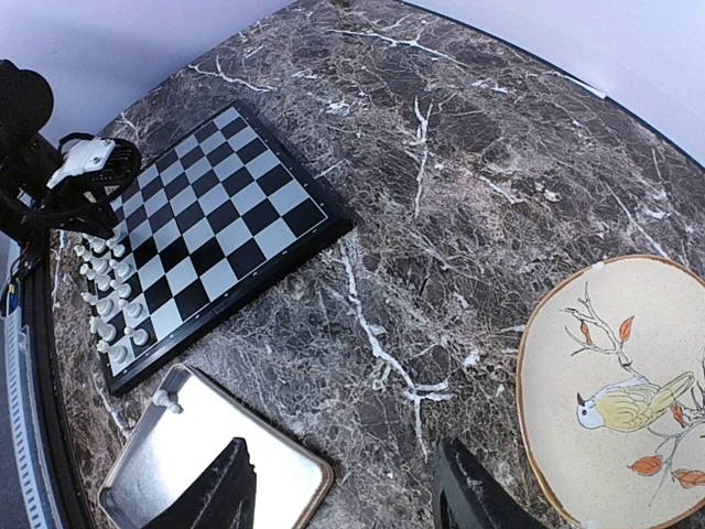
1. which way to nudge the arm for the metal tray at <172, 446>, left or right
Tell me briefly.
My answer: left.
2. So how far away from us is the round plate at <610, 375> in this picture? Tell me briefly.
Maybe 210mm.
3. Up-down offset from the TCP line to the metal tray, per the wrist camera? Tell me briefly.
The metal tray is 172mm down.
4. Do you know how far the fingertips are from the board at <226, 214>? Tell me briefly.
310mm.
5. Determine the left-right offset of the round plate at <610, 375> from the fingertips. Tell me briefly.
Best guess: 186mm right.
6. How far in front of the tool tip does the metal tray sit along the tool axis, ignoring sideways offset? Tell me briefly.
119mm.
